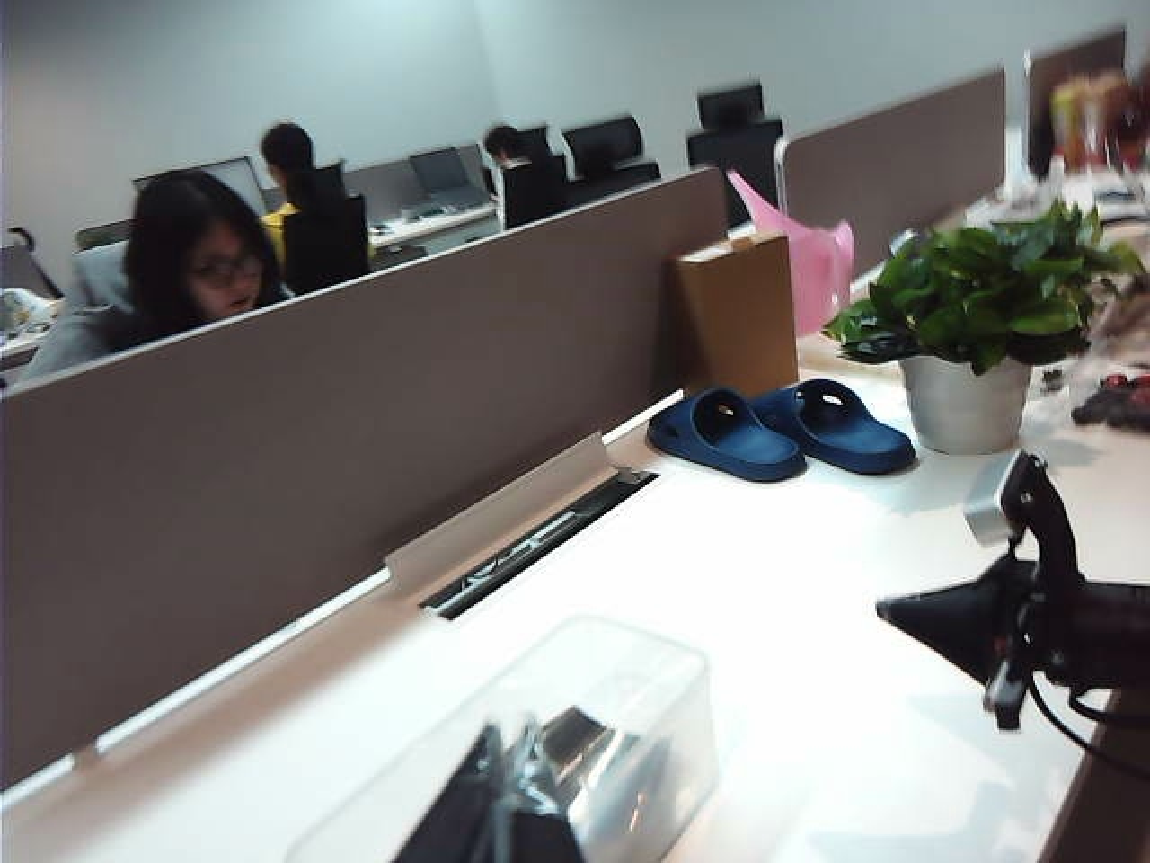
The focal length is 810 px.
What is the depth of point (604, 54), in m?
4.47
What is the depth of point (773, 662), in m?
0.72
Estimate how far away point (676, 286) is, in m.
1.23
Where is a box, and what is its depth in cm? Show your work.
Location: (732, 286)
Edges: (675, 319), (790, 312)
Apparent size = sqrt((790 - 675)^2 + (319 - 312)^2) = 115 px
Physical size: about 18.5 cm
Depth = focal length * physical size / apparent size = 810 * 18.5 / 115 = 130.3 cm
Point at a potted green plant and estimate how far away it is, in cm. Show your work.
Location: (973, 306)
Edges: (915, 239), (1048, 363)
Apparent size = sqrt((1048 - 915)^2 + (363 - 239)^2) = 182 px
Physical size: about 20.1 cm
Depth = focal length * physical size / apparent size = 810 * 20.1 / 182 = 89.5 cm
